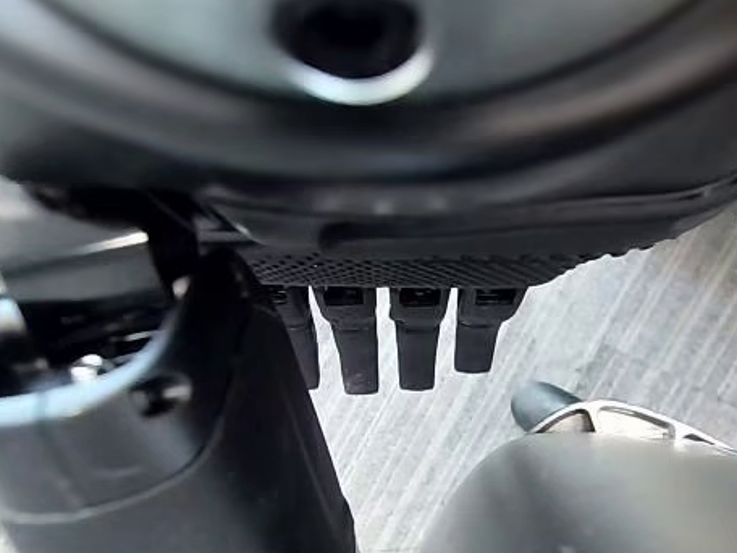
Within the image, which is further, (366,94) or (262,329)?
(262,329)

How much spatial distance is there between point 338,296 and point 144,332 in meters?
0.065

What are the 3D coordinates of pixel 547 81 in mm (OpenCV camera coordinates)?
(18, -19, 49)

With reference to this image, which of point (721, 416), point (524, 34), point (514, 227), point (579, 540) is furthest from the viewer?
point (721, 416)

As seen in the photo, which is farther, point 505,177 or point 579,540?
point 579,540

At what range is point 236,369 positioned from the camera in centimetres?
6.1

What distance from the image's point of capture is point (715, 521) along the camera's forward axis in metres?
0.116

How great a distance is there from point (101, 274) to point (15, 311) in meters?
0.014

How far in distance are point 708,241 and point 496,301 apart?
1.766 feet

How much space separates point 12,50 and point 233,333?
0.035 meters

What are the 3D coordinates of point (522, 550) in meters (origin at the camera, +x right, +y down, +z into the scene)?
(0.037, 0.067, 0.109)

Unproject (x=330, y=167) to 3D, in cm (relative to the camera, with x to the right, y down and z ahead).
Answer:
(-0.4, -1.2, 5.6)

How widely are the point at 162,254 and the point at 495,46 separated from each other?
45 mm

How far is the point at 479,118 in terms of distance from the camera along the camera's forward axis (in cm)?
5.2

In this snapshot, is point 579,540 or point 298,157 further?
point 579,540

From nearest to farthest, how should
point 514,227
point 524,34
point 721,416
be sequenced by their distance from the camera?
point 524,34 → point 514,227 → point 721,416

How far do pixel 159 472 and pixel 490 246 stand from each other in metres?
0.053

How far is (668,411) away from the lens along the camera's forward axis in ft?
1.733

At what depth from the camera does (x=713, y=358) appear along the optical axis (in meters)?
0.520

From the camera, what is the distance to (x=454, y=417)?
61.5 centimetres

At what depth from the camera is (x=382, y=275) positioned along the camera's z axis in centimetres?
9.1

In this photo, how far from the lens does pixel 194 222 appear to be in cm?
6.8

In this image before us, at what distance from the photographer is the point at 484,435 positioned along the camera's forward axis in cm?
59.8
